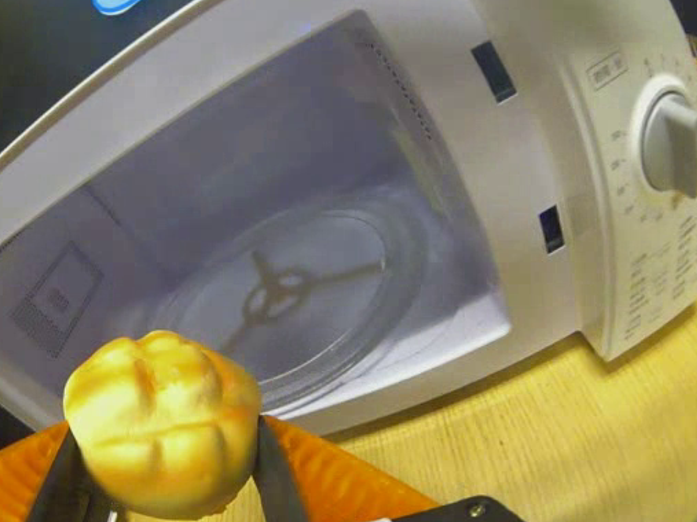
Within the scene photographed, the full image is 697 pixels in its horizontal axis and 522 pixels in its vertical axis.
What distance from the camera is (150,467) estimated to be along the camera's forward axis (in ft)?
0.330

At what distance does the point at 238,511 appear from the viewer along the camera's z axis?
21.0cm

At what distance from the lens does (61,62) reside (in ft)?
1.246

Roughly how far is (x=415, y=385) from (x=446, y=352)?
0.078 ft

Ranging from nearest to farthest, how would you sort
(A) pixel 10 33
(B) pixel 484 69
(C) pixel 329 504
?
1. (C) pixel 329 504
2. (B) pixel 484 69
3. (A) pixel 10 33

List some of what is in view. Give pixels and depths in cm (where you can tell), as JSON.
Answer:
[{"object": "table", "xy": [652, 451]}, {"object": "glass turntable", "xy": [286, 291]}, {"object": "food", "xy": [164, 422], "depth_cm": 10.8}]

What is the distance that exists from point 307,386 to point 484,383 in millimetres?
99

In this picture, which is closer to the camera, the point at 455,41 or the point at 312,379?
the point at 455,41

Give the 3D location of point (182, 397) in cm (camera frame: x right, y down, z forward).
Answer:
(-4.3, 4.4, 11.2)

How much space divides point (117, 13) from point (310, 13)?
0.391 m

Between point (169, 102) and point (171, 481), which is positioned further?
point (169, 102)

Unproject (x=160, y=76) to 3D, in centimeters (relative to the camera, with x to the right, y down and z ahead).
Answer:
(-5.4, -6.7, 12.0)

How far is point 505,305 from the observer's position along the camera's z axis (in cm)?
20.7

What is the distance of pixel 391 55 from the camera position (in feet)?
0.439

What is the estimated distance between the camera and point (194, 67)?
12.1cm

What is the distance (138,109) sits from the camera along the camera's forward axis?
0.409 feet

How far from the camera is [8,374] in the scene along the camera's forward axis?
0.591ft

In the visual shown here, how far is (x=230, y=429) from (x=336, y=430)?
133mm
